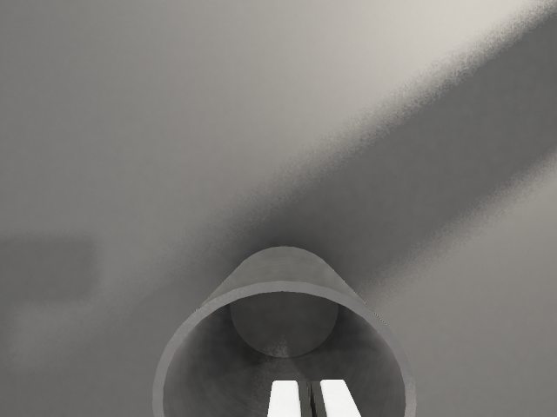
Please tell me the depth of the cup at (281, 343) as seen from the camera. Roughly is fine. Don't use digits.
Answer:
Twenty-one centimetres.
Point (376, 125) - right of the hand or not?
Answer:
Yep.
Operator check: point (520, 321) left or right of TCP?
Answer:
Right.
